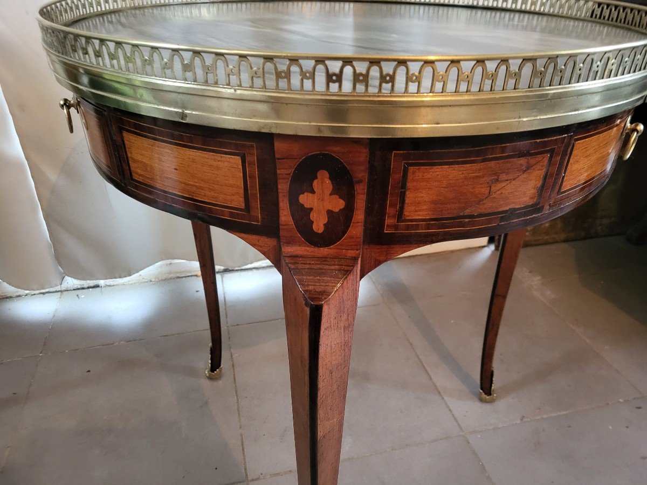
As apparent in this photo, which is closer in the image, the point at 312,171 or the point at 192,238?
the point at 312,171

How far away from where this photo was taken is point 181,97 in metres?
0.38

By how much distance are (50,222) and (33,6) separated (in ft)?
1.66

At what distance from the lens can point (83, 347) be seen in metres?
1.13

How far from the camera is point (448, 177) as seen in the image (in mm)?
410

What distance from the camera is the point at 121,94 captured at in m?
0.41

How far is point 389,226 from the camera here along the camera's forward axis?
44cm

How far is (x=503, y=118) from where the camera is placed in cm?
37

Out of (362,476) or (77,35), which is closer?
(77,35)

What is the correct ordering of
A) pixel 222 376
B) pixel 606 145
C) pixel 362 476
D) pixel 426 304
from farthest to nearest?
pixel 426 304
pixel 222 376
pixel 362 476
pixel 606 145

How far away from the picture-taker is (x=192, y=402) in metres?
0.99

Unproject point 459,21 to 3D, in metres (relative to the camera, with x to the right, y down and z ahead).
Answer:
(0.20, -0.33, 0.71)

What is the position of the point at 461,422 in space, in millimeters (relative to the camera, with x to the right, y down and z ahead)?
(277, 361, 958)

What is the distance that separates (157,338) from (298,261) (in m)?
0.85

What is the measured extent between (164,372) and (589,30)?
101 centimetres

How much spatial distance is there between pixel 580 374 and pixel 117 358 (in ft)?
3.46

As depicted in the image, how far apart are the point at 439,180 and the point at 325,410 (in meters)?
0.26

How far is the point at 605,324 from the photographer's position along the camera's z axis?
4.05 feet

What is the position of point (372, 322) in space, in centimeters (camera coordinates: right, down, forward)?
(13, 21, 123)

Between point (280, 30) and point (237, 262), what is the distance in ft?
2.80

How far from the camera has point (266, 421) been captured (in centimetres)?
95

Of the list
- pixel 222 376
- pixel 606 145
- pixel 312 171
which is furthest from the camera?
pixel 222 376

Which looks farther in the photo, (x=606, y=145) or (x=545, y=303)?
(x=545, y=303)
